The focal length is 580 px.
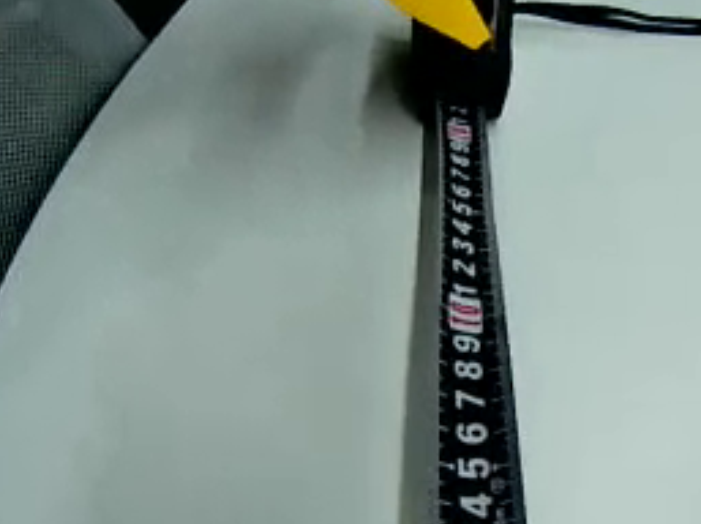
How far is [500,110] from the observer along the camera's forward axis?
0.833 ft

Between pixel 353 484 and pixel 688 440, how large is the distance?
10.6cm

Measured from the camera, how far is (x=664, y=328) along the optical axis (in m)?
0.179

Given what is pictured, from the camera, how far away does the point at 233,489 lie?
0.540 ft

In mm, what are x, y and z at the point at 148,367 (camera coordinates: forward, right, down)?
(199, -75, 35)

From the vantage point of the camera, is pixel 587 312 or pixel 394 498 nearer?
pixel 394 498

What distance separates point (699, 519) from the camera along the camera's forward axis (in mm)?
134

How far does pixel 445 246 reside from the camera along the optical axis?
19.2 cm

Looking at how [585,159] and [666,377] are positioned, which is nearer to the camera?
[666,377]

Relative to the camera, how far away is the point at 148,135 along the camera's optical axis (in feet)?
0.972

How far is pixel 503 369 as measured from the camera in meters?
0.152

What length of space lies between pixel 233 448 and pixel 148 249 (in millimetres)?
103

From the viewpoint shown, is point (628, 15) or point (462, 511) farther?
point (628, 15)

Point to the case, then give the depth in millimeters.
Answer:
[467,77], 243 millimeters

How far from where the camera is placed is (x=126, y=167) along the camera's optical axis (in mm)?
281

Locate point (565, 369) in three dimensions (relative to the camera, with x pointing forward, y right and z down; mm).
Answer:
(174, 69, 35)

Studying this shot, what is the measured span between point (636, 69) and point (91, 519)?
0.341 meters

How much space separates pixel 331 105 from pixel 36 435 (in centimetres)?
20.3
